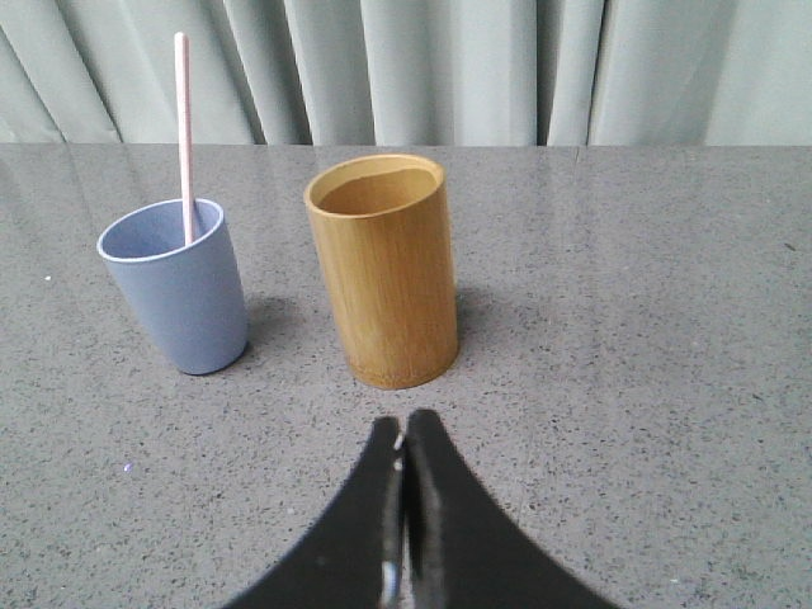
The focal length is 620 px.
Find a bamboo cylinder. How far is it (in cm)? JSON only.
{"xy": [382, 269], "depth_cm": 34.4}
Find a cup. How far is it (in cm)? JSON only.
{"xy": [179, 286], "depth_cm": 38.0}
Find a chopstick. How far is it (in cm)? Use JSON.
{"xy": [184, 133], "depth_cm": 40.7}
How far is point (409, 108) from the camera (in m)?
0.719
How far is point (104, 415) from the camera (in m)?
0.417
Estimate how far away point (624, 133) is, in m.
0.657
